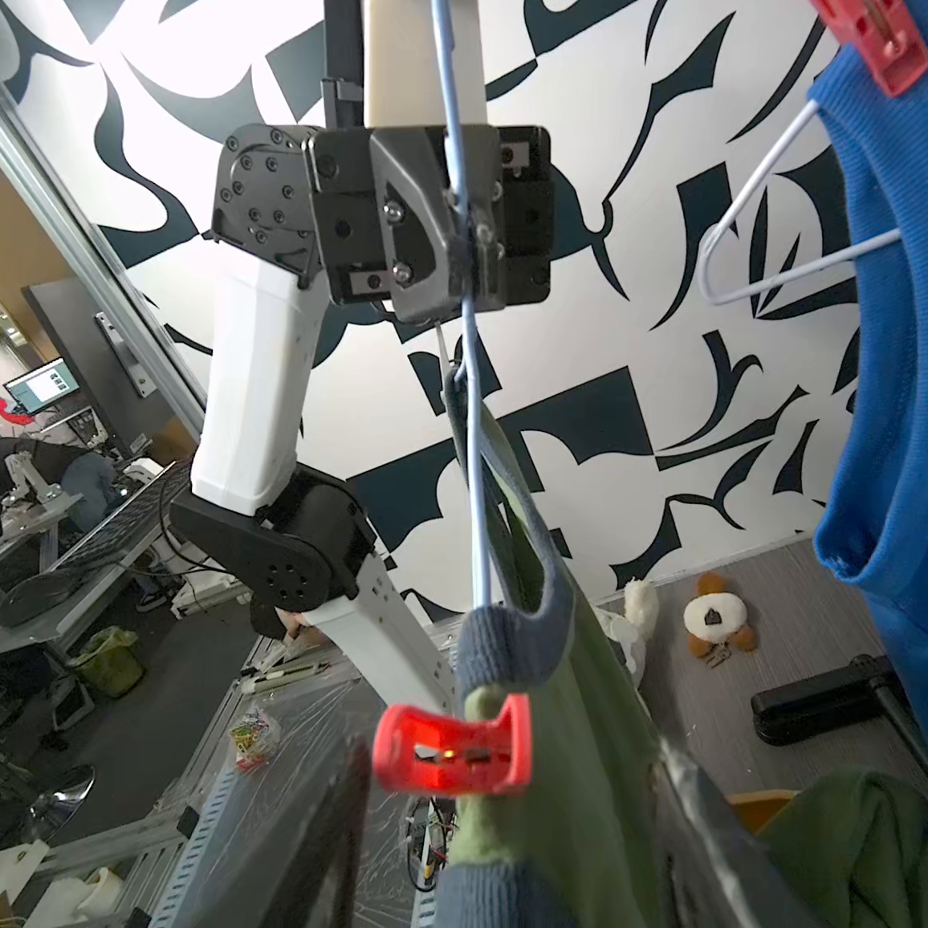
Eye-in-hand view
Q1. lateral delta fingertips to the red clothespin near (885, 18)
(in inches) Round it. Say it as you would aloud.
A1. right: four inches

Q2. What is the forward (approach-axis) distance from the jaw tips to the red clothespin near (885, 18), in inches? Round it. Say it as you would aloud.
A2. five inches

